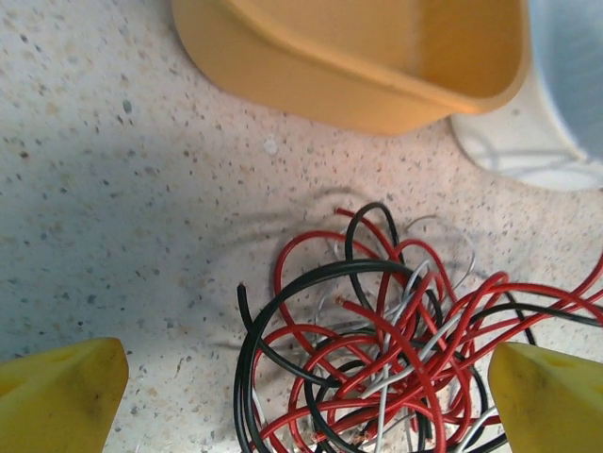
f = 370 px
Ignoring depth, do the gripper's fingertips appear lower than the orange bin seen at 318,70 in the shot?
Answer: Yes.
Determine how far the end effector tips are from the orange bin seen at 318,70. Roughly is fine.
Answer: About 9cm.
